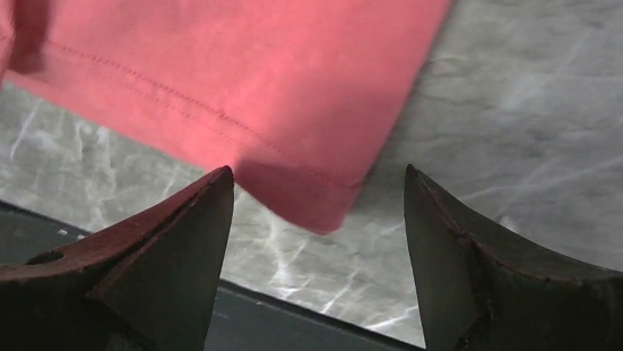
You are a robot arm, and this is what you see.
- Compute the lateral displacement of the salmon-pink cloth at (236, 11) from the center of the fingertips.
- I'd say 2.4 cm to the left.
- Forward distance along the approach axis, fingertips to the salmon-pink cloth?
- Approx. 3.1 cm.
